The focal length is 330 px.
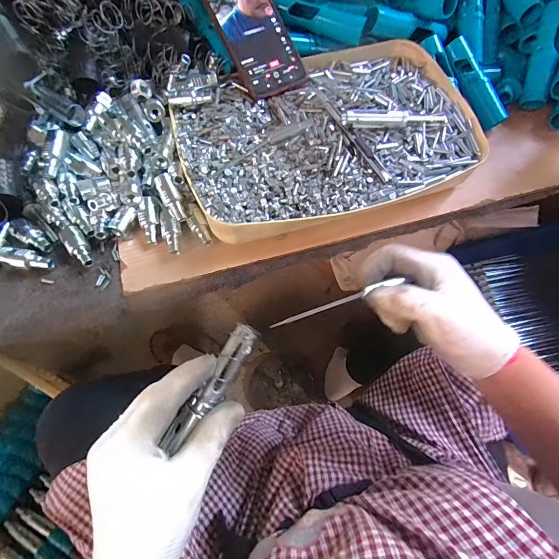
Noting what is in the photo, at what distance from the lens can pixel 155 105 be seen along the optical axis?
39.3cm

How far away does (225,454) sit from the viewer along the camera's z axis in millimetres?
439

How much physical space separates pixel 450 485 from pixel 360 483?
0.400ft

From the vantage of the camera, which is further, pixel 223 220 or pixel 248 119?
pixel 248 119

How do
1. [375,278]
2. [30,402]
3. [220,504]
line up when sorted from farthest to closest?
[30,402]
[220,504]
[375,278]

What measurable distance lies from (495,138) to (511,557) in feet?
1.524

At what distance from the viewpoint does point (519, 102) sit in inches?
17.76

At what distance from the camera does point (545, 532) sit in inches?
7.30

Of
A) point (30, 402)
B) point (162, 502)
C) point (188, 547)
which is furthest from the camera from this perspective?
point (30, 402)

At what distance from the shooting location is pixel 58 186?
14.58 inches

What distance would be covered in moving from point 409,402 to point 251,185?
0.355m

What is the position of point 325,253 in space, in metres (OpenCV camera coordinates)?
(0.053, -0.029, 0.382)

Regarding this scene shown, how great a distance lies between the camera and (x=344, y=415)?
1.453 ft

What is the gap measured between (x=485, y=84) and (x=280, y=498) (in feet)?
1.815

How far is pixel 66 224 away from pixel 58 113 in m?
0.135

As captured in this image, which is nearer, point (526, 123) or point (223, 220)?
point (223, 220)

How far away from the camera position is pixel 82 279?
1.178 feet

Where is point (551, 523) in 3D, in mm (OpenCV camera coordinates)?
(157, 141, 192)

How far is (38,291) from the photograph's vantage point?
0.355m

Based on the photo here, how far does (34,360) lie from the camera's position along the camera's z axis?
0.848 m

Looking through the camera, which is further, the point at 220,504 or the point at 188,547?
the point at 220,504

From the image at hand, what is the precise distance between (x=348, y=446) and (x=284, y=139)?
1.140 ft

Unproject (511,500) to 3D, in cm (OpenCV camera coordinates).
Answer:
(14.6, 13.9, 21.0)
